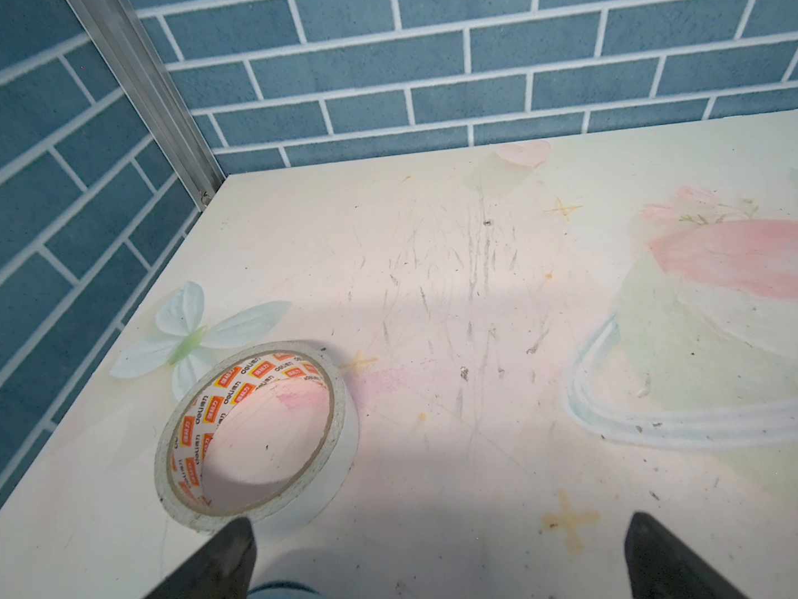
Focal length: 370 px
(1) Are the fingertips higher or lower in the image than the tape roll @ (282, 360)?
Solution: lower
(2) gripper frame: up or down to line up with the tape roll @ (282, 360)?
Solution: down
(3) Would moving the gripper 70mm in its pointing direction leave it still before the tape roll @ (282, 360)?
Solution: yes
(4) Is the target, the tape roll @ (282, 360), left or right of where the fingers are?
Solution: left
